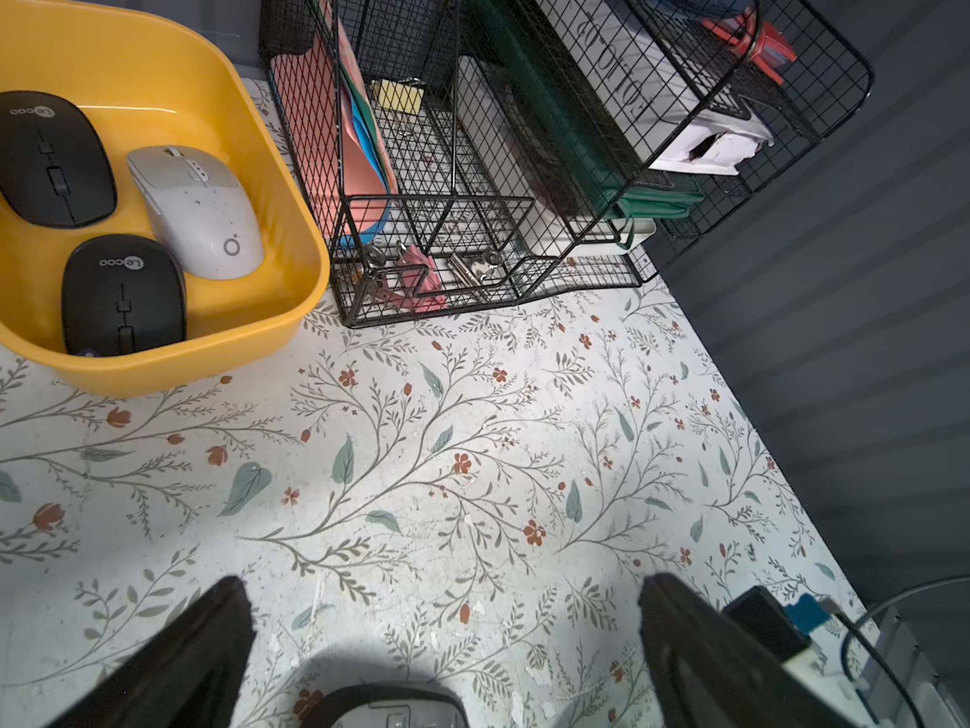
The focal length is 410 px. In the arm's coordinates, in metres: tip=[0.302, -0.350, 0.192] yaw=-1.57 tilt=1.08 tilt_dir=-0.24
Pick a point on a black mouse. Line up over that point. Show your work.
Black mouse: at (44, 153)
Going straight down, the gripper lands at: (316, 618)
Error right in the image ≈ -0.203 m
Error up in the image ≈ 0.223 m
Image right, in the arm's axes = (cos(yaw), sin(yaw)) = (cos(-1.57), sin(-1.57)) = (0.001, -1.000)
Image up, in the arm's axes = (-sin(yaw), cos(yaw)) = (1.000, 0.001)
Move = error right · image right + error up · image up = -0.203 · (0.001, -1.000) + 0.223 · (1.000, 0.001) = (0.223, 0.203) m
Goal = tip + move = (0.302, -0.350) + (0.223, 0.203) = (0.525, -0.147) m
Distance to move = √(0.223² + 0.203²) = 0.302 m
Already lined up (within 0.02 m)? 0.302 ≥ 0.02, so no
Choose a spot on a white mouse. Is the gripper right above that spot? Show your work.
White mouse: at (202, 213)
Going straight down, the gripper lands at: (316, 618)
Error right in the image ≈ -0.114 m
Error up in the image ≈ 0.210 m
Image right, in the arm's axes = (cos(yaw), sin(yaw)) = (cos(-1.57), sin(-1.57)) = (0.001, -1.000)
Image up, in the arm's axes = (-sin(yaw), cos(yaw)) = (1.000, 0.001)
Move = error right · image right + error up · image up = -0.114 · (0.001, -1.000) + 0.210 · (1.000, 0.001) = (0.210, 0.114) m
Goal = tip + move = (0.302, -0.350) + (0.210, 0.114) = (0.512, -0.236) m
Distance to move = √(0.210² + 0.114²) = 0.239 m
Lined up (within 0.02 m)? 0.239 ≥ 0.02, so no
